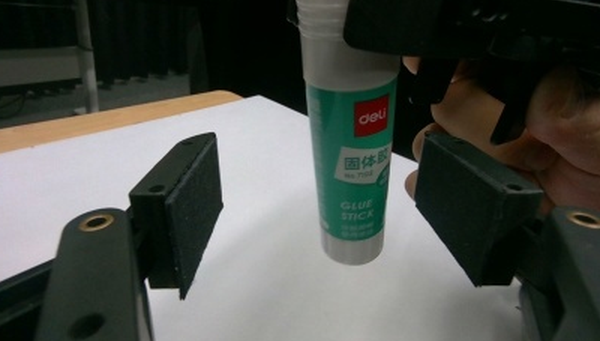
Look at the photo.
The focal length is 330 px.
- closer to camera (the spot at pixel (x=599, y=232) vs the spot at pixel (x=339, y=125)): the spot at pixel (x=599, y=232)
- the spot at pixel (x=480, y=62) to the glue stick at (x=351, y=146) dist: 4 in
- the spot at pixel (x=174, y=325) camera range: 9 in
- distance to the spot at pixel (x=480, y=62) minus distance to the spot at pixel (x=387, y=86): 2 in
